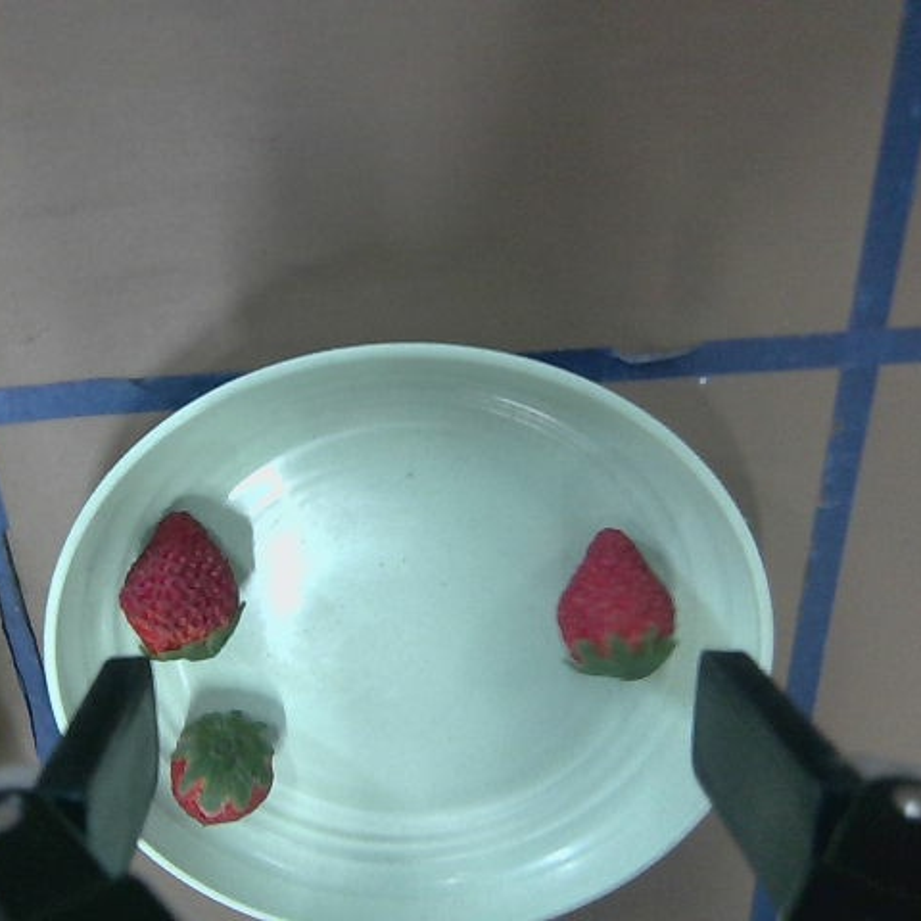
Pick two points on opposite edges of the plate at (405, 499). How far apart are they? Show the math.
Physical size: about 19.0 cm
Edges: (47, 632), (772, 632)
Apparent size = 772 - 47 = 725 px
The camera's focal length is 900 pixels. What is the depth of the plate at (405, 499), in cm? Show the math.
Depth = focal length * physical size / apparent size = 900 * 19.0 / 725 = 23.6 cm
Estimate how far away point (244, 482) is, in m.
0.23
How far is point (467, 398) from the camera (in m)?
0.22
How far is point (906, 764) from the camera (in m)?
0.29
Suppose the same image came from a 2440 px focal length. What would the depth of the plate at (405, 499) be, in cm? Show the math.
Depth = focal length * physical size / apparent size = 2440 * 19.0 / 725 = 63.9 cm
